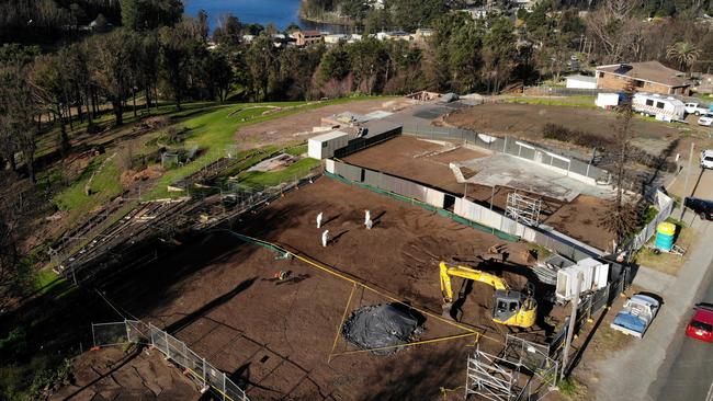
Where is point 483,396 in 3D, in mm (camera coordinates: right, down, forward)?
(5383, 8319, 22734)

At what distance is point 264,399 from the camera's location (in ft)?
74.3

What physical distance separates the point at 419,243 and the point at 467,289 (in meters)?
6.17

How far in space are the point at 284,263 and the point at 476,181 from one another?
68.0 ft

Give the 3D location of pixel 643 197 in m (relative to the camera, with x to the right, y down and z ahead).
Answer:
(22.53, -0.22, 42.03)

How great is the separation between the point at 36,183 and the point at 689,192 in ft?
211

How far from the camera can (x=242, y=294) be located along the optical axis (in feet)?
98.6

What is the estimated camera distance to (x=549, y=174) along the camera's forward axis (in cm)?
4753

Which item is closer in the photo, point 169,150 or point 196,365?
point 196,365

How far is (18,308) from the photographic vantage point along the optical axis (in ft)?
106

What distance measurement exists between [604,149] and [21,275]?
1998 inches

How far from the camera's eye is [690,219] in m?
39.6

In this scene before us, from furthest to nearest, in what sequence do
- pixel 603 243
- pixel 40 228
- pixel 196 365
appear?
pixel 40 228 > pixel 603 243 > pixel 196 365

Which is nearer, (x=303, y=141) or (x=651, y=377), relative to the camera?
(x=651, y=377)

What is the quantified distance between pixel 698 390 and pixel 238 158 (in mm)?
44374

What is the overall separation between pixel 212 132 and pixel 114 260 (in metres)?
35.0

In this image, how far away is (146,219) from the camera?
42500 mm

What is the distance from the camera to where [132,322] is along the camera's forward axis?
1014 inches

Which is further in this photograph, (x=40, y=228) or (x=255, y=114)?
(x=255, y=114)

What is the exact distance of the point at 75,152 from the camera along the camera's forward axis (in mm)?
65750

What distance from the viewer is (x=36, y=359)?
2502 centimetres

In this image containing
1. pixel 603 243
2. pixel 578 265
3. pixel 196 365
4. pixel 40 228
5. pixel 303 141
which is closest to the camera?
pixel 196 365

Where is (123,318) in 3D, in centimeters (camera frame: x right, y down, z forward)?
(-1221, 618, 2803)
